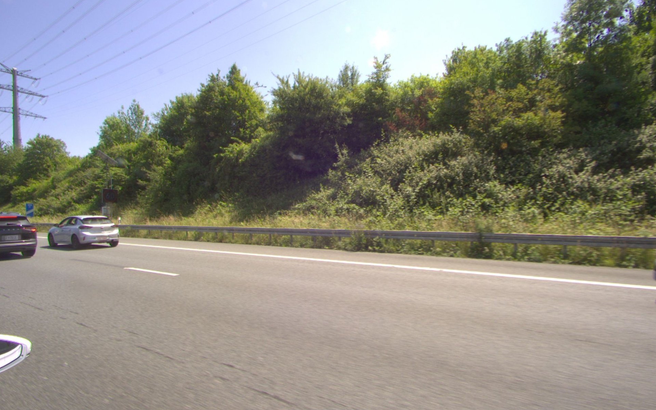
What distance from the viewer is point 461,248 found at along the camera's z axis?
11.8 meters

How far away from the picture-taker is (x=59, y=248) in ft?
47.7

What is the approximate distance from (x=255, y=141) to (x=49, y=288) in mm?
20689

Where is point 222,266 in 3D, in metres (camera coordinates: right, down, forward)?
(-3.01, 1.67, 9.56)

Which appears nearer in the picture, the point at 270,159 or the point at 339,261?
the point at 339,261

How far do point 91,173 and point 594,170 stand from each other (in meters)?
47.2

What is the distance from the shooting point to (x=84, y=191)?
35799 millimetres

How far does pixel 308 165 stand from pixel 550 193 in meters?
14.7

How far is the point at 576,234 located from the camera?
1059 centimetres

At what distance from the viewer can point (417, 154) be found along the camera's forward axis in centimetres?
1892

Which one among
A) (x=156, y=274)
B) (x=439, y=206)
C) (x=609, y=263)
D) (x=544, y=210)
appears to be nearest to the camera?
(x=156, y=274)

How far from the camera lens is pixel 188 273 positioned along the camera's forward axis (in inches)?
330

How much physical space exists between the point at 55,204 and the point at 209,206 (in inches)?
987

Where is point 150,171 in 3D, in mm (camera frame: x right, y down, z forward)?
(-15067, -2686, 28578)

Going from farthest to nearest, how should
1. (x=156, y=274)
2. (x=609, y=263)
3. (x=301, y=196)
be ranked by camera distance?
(x=301, y=196) → (x=609, y=263) → (x=156, y=274)

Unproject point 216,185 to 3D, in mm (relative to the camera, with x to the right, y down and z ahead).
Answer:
(-9211, -1534, 27761)

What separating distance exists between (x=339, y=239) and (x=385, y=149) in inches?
341

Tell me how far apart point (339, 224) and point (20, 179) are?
66011 mm

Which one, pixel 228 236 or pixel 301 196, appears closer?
pixel 228 236

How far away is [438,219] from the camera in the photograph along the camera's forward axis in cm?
1430

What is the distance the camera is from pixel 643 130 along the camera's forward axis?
14.8 m

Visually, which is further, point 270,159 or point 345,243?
point 270,159

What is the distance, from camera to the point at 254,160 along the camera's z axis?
2685 cm
